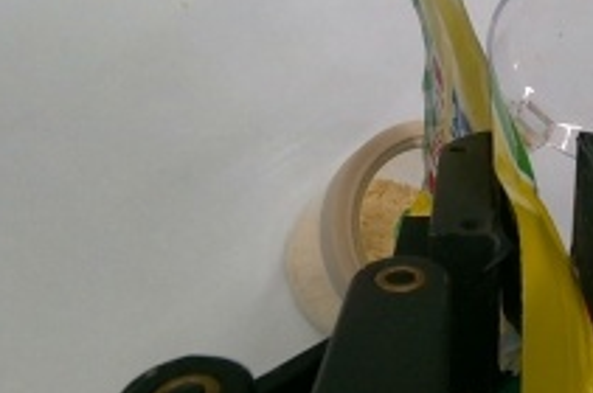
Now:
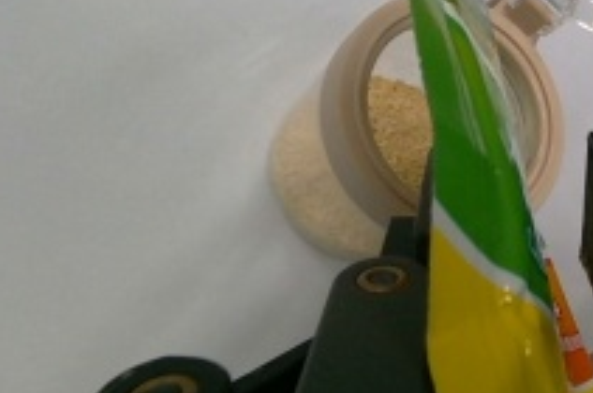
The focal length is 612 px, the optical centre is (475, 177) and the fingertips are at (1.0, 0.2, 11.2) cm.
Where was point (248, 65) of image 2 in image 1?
[271, 166]
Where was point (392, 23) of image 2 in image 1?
[395, 144]
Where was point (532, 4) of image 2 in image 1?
[516, 127]
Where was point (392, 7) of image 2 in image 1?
[398, 129]
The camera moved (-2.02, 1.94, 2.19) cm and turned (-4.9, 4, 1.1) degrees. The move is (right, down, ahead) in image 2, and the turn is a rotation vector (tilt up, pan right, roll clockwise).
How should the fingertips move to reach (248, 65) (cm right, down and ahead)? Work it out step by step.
Match in image 1: (271, 166)
Lens distortion: small
With the camera's turn undone = (271, 166) rotated by (4.9, -4, -1.1) degrees = (220, 117)
Disparity in y = 117 - 65 = 52 px
Pixels from centre = 117 - 177 = -60 px
Depth = (focal length * move down - pixels from centre * move ahead) / disparity = (612 * 1.94 - (-60) * 2.19) / 52 = (1187.28 - (-131.4)) / 52 = 1318.68 / 52 = 25.4 cm
Right of the camera = (x - centre x) * depth / focal length = (248 - 475) * 25.4 / 612 = -9.4 cm
Down from the camera = (y - centre y) * depth / focal length = (65 - 177) * 25.4 / 612 = -4.6 cm
Offset = (right, down, depth) - fingertips = (-9.4, -4.6, 25.4) - (1.0, 0.2, 11.2) = (-10.4, -4.8, 14.2) cm
Between the fingers? no
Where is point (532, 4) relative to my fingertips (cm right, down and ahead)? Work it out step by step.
Match in image 1: (516, 127)
Lens distortion: small
With the camera's turn undone = (516, 127) rotated by (4.9, -4, -1.1) degrees = (472, 74)
Disparity in y = 74 - 4 = 70 px
Pixels from centre = 74 - 177 = -103 px
Depth = (focal length * move down - pixels from centre * move ahead) / disparity = (612 * 1.94 - (-103) * 2.19) / 70 = (1187.28 - (-225.57)) / 70 = 1412.85 / 70 = 20.2 cm
Right of the camera = (x - centre x) * depth / focal length = (532 - 475) * 20.2 / 612 = 1.9 cm
Down from the camera = (y - centre y) * depth / focal length = (4 - 177) * 20.2 / 612 = -5.7 cm
Offset = (right, down, depth) - fingertips = (1.9, -5.7, 20.2) - (1.0, 0.2, 11.2) = (0.9, -5.9, 9.0) cm
Between the fingers? no
